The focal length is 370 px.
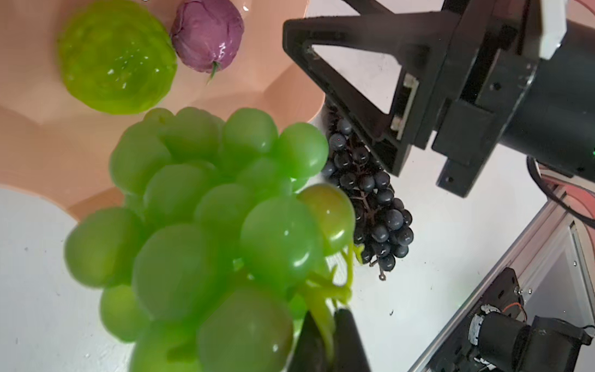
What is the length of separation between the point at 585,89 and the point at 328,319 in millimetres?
123

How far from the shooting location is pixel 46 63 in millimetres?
261

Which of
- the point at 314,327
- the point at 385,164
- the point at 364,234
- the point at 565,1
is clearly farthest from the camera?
the point at 364,234

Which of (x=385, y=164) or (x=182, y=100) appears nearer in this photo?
(x=385, y=164)

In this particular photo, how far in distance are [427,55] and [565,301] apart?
729mm

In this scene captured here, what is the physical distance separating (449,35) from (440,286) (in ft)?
1.454

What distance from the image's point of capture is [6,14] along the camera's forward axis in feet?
0.768

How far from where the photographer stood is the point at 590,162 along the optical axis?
139mm

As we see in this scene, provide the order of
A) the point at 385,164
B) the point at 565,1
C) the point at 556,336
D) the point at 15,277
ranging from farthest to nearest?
the point at 556,336 → the point at 15,277 → the point at 385,164 → the point at 565,1

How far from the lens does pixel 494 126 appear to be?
125 mm

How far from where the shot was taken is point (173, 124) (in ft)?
0.414

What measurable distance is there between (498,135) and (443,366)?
45.7 centimetres

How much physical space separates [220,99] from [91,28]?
0.117m

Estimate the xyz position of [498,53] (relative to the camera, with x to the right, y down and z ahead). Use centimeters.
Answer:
(6.6, -4.1, 11.1)

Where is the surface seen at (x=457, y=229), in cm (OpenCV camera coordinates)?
(22.4, 5.3, 50.9)

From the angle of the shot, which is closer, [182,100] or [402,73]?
[402,73]

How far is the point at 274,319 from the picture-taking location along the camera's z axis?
89 millimetres

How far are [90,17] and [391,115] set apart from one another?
19.7 cm

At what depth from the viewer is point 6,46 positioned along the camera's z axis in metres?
0.238

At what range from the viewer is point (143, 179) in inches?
4.81

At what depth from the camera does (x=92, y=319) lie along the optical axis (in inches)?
12.22

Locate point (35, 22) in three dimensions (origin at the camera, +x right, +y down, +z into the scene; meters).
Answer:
(-0.178, -0.105, 0.249)

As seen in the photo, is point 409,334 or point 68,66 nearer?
point 68,66
